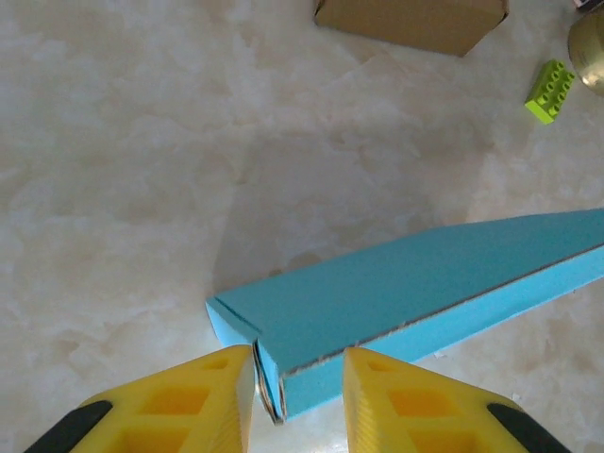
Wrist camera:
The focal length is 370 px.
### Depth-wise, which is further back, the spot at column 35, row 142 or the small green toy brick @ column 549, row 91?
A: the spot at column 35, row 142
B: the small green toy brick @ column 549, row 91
B

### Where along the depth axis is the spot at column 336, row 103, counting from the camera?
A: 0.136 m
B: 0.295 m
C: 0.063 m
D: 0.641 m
B

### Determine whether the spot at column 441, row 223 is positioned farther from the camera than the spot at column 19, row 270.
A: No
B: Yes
B

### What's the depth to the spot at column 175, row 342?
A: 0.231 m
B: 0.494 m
A

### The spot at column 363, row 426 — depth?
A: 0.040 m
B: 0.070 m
B

